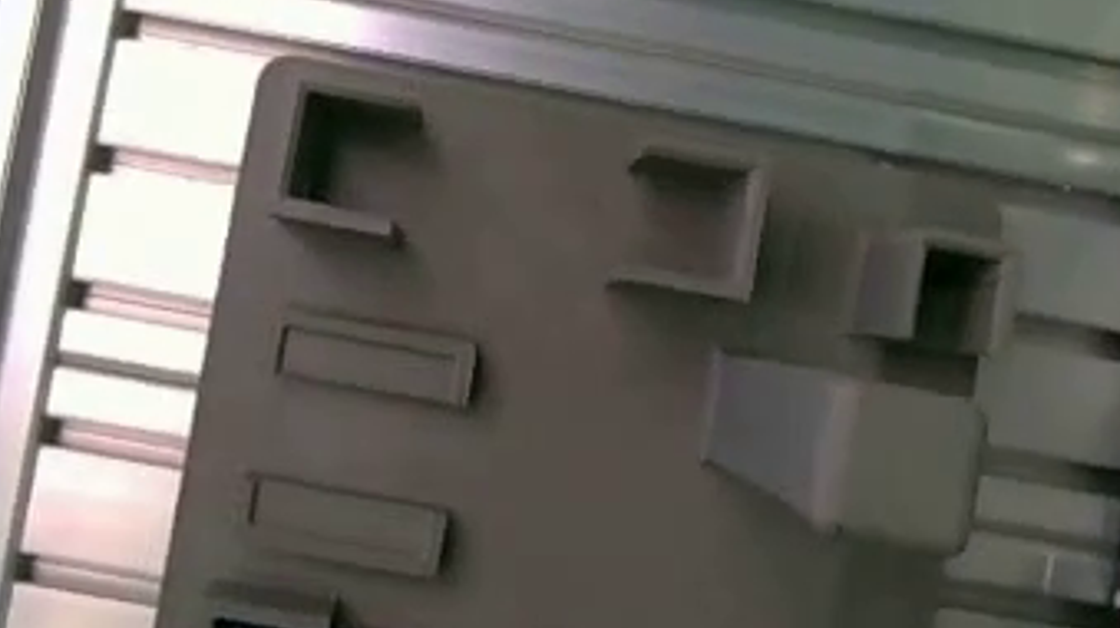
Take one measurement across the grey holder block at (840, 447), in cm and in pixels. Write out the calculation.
Actual span ≈ 2.8 cm
Endpoints: (823, 531), (855, 379)
Span in pixels = √((855 - 823)² + (531 - 379)²) = 155 px
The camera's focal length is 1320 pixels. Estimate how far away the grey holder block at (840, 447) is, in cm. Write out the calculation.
Distance = focal length · actual span / span in pixels = 1320 · 2.8 / 155 = 23.8 cm
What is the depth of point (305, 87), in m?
0.337
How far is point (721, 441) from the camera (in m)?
0.352
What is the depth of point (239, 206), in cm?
37.3
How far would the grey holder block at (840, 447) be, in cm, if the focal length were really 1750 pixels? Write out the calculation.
Distance = focal length · actual span / span in pixels = 1750 · 2.8 / 155 = 31.6 cm
